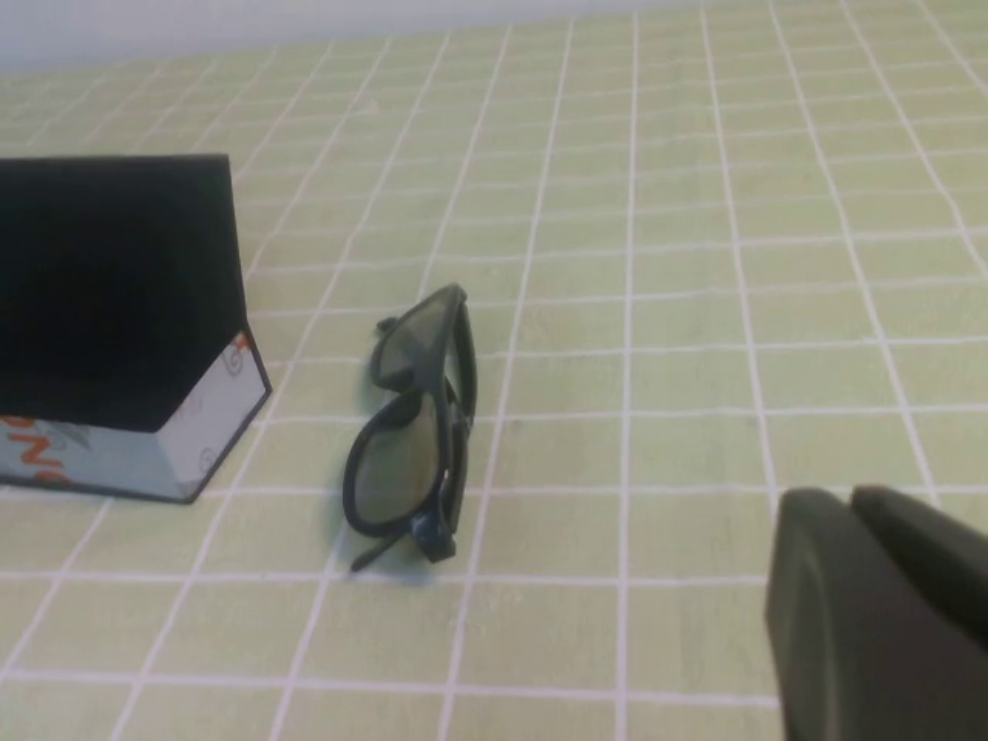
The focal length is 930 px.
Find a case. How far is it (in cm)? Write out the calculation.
Location: (116, 341)
Opposite edges: (135, 158), (135, 496)
Size in the image = 496 - 158 = 338 px
Physical size ~ 12.8 cm
Depth = focal length * physical size / size in the image = 930 * 12.8 / 338 = 35.2 cm
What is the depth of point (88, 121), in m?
0.706
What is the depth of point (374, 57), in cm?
73.7
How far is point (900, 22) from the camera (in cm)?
63.9
